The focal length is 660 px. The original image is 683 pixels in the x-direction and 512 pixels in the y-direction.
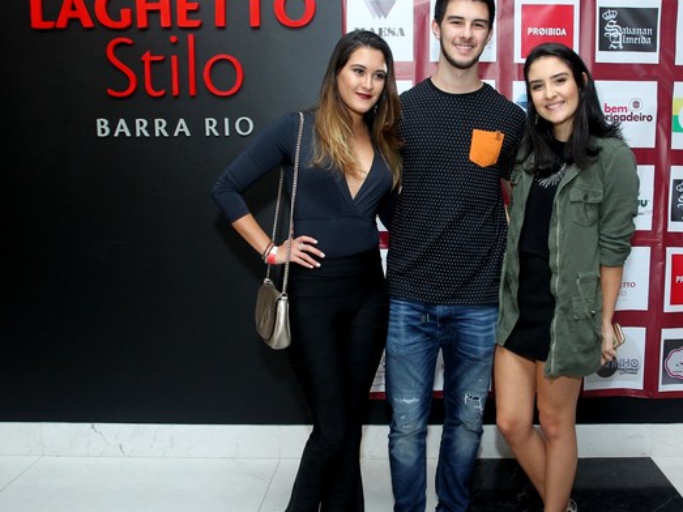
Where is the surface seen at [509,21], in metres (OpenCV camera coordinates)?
(0.72, -1.00, 2.79)

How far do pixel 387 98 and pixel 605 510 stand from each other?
185 centimetres

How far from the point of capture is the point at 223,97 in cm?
288

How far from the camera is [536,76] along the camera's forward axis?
2036mm

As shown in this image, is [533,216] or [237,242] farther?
[237,242]

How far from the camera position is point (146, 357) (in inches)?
120

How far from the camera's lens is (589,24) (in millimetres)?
2786

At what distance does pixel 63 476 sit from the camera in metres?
2.94

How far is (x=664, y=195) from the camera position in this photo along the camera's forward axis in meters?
2.88

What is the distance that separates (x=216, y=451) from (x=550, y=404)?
163 centimetres

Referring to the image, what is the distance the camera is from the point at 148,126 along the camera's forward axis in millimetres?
2913

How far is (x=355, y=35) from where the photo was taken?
2.03 m

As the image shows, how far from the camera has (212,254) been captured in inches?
117

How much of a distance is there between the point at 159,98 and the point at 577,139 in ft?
5.88

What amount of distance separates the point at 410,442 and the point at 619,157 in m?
1.15

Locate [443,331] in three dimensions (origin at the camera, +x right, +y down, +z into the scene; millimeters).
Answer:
(344, 253, 2221)

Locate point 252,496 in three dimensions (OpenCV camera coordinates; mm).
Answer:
(-369, 1002, 2764)

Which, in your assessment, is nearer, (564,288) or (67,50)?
(564,288)

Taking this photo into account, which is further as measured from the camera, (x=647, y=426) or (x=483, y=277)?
(x=647, y=426)

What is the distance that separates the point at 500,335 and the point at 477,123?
70cm

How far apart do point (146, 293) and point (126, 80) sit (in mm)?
942
